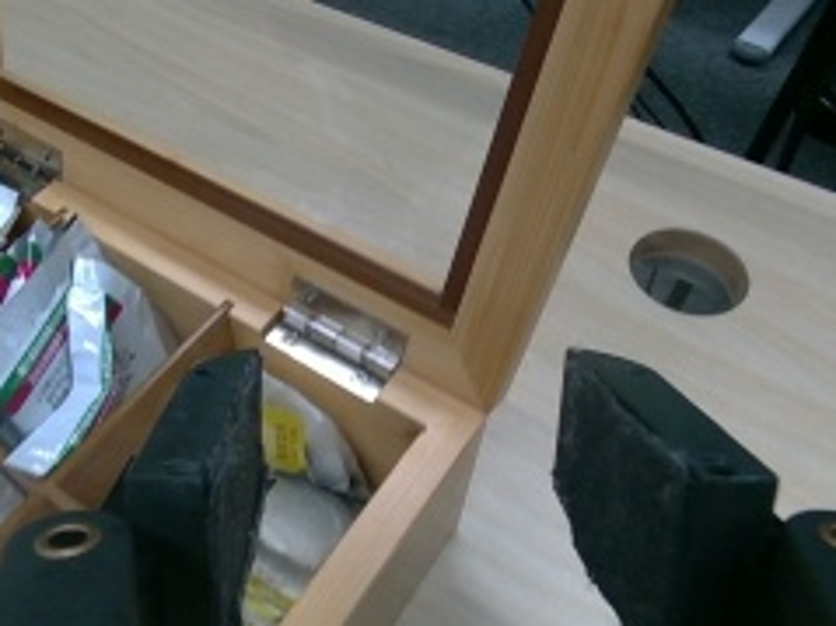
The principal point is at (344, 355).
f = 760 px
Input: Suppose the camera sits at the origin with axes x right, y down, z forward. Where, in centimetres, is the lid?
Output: (0.7, -5.3, 21.6)
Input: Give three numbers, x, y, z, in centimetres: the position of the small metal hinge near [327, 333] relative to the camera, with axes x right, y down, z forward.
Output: (-0.5, -0.6, 21.4)
